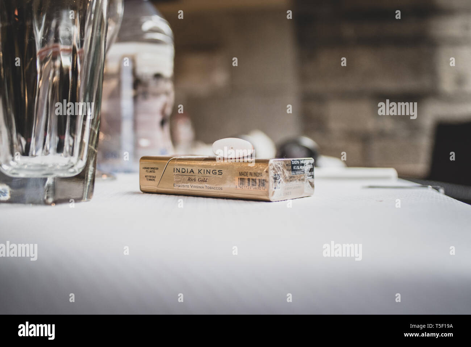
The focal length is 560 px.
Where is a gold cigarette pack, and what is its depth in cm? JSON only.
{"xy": [228, 177], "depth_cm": 29.4}
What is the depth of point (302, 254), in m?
0.203
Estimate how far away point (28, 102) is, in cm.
27.4
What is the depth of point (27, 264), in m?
0.206
